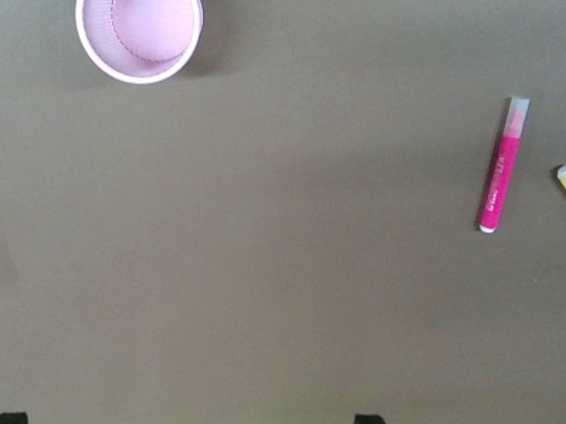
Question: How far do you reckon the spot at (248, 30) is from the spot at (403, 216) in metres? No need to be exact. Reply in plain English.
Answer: Measured point to point, the spot at (248, 30) and the spot at (403, 216) are 0.24 metres apart.

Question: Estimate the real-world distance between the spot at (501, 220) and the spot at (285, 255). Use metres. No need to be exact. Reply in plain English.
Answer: The spot at (285, 255) lies at a distance from the spot at (501, 220) of about 0.22 metres.

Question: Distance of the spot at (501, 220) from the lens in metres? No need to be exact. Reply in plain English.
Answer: The spot at (501, 220) has a depth from the camera of 0.58 metres.

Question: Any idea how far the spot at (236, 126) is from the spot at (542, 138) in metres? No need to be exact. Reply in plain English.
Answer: A straight line from the spot at (236, 126) to the spot at (542, 138) would be 0.29 metres long.

